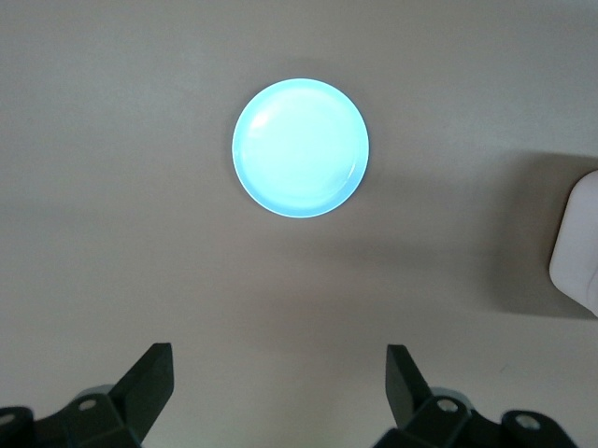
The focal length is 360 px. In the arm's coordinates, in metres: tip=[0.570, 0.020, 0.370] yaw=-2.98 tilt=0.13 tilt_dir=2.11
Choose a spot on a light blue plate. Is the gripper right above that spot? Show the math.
Light blue plate: at (299, 148)
Going straight down, the gripper lands at: (282, 218)
Gap right in the picture ≈ 0.027 m
Gap up in the picture ≈ 0.099 m
Picture right, in the arm's axes = (cos(yaw), sin(yaw)) = (cos(-2.98), sin(-2.98)) = (-0.987, -0.161)
Picture up, in the arm's axes = (-sin(yaw), cos(yaw)) = (0.161, -0.987)
Move = gap right · picture right + gap up · picture up = 0.027 · (-0.987, -0.161) + 0.099 · (0.161, -0.987) = (-0.011, -0.102) m
Target = tip + move = (0.570, 0.020) + (-0.011, -0.102) = (0.559, -0.082) m
Distance to move = √((-0.011)² + (-0.102)²) = 0.103 m
Lined up (within 0.02 m)? 0.103 ≥ 0.02, so no
